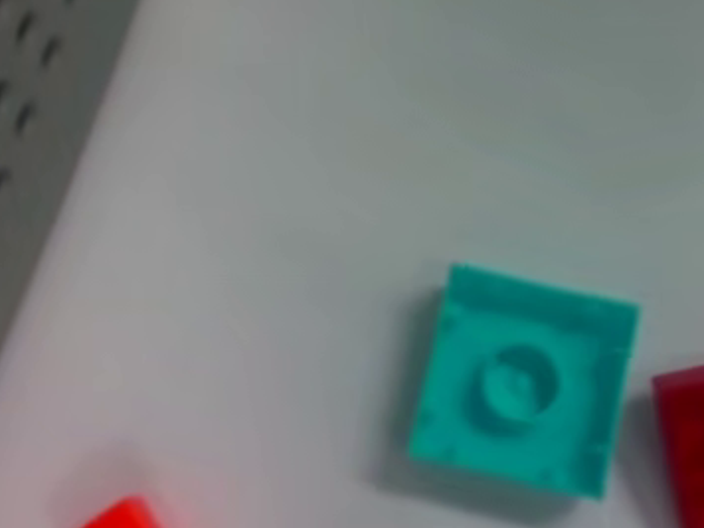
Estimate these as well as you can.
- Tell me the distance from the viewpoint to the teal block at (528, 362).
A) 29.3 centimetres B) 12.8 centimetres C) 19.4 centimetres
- C
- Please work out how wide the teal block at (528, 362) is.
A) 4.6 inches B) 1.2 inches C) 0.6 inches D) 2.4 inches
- B
